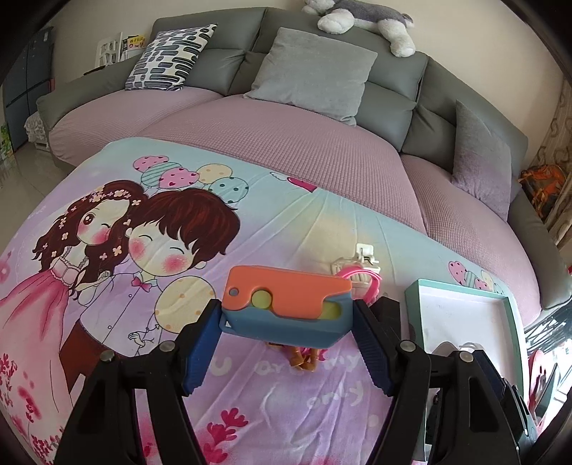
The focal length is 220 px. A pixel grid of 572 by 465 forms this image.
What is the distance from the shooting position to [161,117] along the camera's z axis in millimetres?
500

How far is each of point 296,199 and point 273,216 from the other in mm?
56

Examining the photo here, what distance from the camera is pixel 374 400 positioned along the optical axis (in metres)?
0.171

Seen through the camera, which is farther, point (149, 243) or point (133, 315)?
point (149, 243)

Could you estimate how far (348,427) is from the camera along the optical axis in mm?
151

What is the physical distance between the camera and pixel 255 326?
0.336ft

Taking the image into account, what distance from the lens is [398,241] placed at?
1.051 feet

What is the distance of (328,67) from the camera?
1.862 feet

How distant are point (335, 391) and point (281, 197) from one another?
264mm

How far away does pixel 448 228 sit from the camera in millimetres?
428

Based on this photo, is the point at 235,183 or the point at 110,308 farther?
the point at 235,183

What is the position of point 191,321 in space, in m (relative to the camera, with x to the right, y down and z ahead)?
(-0.091, 0.072, 0.190)

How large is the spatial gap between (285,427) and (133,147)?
1.683 feet

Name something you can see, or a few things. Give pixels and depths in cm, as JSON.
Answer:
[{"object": "cartoon bedsheet", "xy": [107, 250], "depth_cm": 20.4}]

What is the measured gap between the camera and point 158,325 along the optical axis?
17.8cm

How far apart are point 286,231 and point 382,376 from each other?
230 millimetres

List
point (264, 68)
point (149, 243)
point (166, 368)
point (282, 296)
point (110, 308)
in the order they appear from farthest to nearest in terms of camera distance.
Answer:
point (264, 68) > point (149, 243) > point (110, 308) > point (282, 296) > point (166, 368)

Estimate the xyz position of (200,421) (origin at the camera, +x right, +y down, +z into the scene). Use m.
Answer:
(-0.072, 0.148, 0.132)
